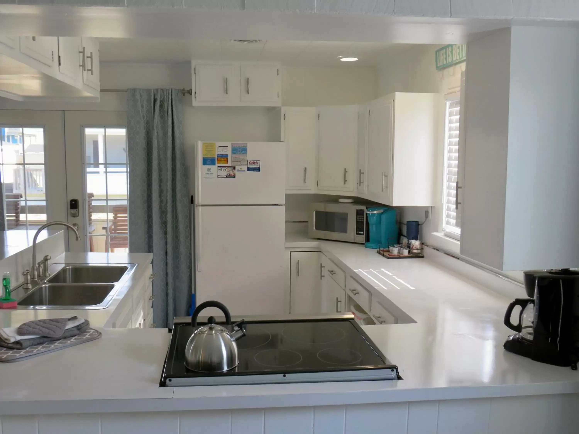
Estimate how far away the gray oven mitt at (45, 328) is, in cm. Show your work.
Endpoints: (17, 328), (83, 322)
Actual span ≈ 23.1 cm
Apparent span = √((83 - 17)² + (328 - 322)²) = 66 px
Focal length ≈ 520 px
Distance = focal length × actual span / apparent span = 520 × 23.1 / 66 = 182.0 cm
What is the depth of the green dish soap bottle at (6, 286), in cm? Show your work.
Endpoints: (8, 272), (5, 301)
Actual span ≈ 12.6 cm
Apparent span = √((8 - 5)² + (301 - 272)²) = 29 px
Distance = focal length × actual span / apparent span = 520 × 12.6 / 29 = 225.9 cm
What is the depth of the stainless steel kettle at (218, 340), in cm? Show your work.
Endpoints: (213, 300), (213, 372)
Actual span ≈ 21.8 cm
Apparent span = 372 - 300 = 72 px
Distance = focal length × actual span / apparent span = 520 × 21.8 / 72 = 157.4 cm
